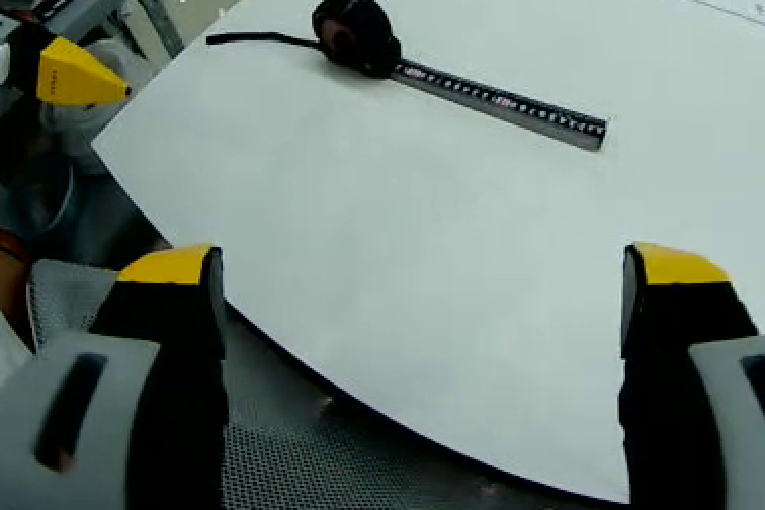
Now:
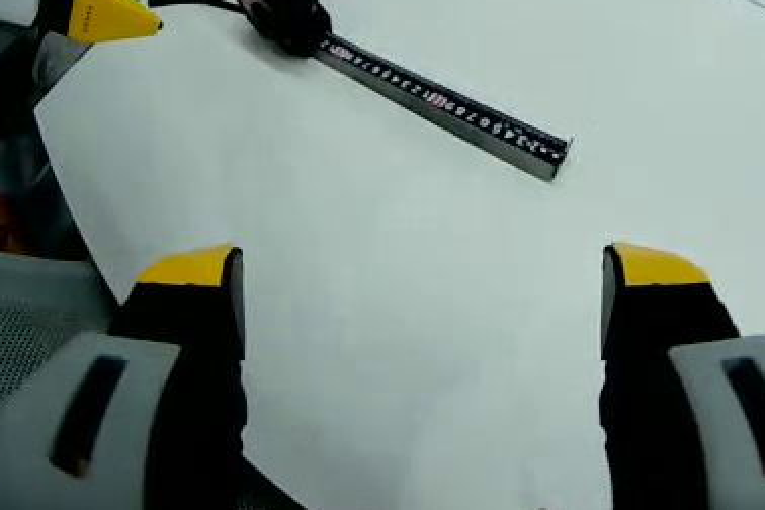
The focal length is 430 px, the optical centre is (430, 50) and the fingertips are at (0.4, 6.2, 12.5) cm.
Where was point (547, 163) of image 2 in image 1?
[593, 138]
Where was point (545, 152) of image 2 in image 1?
[591, 130]
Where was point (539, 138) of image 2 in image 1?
[585, 121]
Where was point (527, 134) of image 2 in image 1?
[575, 119]
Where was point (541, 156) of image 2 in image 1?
[588, 133]
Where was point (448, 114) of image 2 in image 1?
[513, 111]
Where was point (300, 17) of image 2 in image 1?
[378, 46]
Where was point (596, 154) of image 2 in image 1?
[629, 130]
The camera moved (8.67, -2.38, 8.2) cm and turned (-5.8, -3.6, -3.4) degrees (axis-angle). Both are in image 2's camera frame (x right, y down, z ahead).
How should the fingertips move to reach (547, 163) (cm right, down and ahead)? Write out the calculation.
Same point in image 1: (593, 138)
Lens distortion: too large to triangulate
Depth by eye: about 27.0 cm
Right of the camera: about 7.8 cm
Down from the camera: about 7.5 cm
From the fingertips = (right, down, depth) - fingertips = (7.8, 7.5, 27.0) - (0.4, 6.2, 12.5) = (7.4, 1.3, 14.5) cm
Would closing now pinch that exact spot? no
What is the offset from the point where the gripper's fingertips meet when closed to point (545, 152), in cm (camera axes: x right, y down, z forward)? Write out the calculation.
Same point in image 1: (591, 130)
Lens distortion: too large to triangulate
Depth by eye: about 27.5 cm
Right of the camera: about 7.7 cm
Down from the camera: about 6.9 cm
From the fingertips = (right, down, depth) - fingertips = (7.7, 6.9, 27.5) - (0.4, 6.2, 12.5) = (7.3, 0.7, 15.0) cm
Would closing now pinch that exact spot? no
